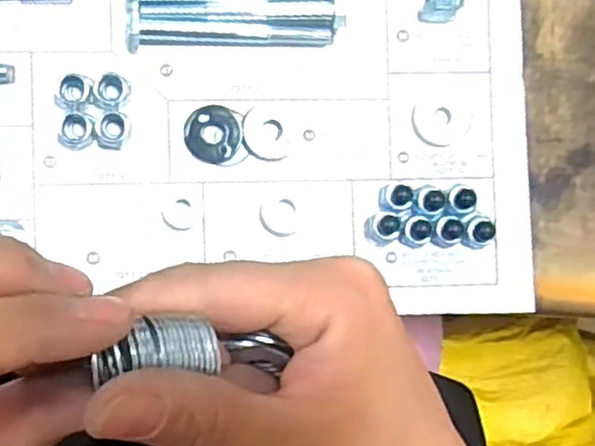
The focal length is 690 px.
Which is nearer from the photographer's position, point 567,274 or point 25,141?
point 25,141

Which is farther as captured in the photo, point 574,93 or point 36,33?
point 574,93

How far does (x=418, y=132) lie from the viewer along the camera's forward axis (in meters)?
0.385

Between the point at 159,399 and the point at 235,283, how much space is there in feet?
0.127

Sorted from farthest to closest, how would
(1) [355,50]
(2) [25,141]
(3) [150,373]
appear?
(1) [355,50], (2) [25,141], (3) [150,373]

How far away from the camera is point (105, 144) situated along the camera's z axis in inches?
13.85

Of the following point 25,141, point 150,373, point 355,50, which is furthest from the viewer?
point 355,50

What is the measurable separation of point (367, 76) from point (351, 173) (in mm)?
53

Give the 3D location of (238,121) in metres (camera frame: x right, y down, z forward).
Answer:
(-0.032, -0.054, 0.367)

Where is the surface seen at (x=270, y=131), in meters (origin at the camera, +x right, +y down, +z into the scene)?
(-0.015, -0.049, 0.370)

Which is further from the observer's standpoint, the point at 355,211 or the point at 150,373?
the point at 355,211

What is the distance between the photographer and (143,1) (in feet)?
1.153

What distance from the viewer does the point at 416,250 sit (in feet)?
1.252

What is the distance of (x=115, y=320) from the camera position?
5.84 inches

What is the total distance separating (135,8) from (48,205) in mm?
111

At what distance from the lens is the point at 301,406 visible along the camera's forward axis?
0.553 ft

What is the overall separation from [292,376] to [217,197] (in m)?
0.195

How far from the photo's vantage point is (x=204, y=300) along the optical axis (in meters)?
0.171

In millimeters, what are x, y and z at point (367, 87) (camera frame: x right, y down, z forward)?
(37, -73, 382)

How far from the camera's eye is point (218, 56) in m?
0.367

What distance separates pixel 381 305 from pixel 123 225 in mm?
203

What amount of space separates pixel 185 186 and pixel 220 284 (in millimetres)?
193

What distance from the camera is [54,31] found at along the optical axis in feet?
1.157
